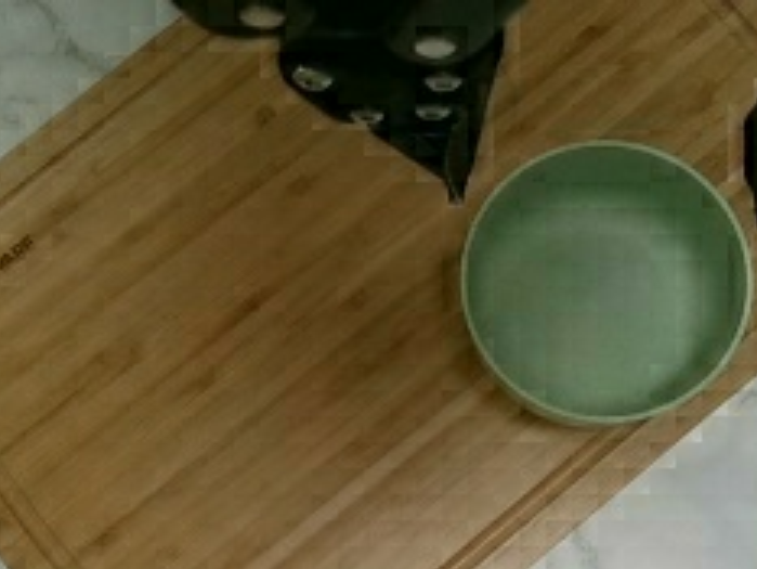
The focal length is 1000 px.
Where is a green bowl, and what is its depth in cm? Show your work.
Position in the image: (605, 281)
Opposite edges: (542, 155), (669, 408)
Apparent size = sqrt((669 - 542)^2 + (408 - 155)^2) = 283 px
Actual size: about 11.6 cm
Depth = focal length * actual size / apparent size = 1000 * 11.6 / 283 = 41.0 cm
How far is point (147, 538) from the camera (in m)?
0.44
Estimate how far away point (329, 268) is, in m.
0.46
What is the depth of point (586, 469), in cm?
44.0
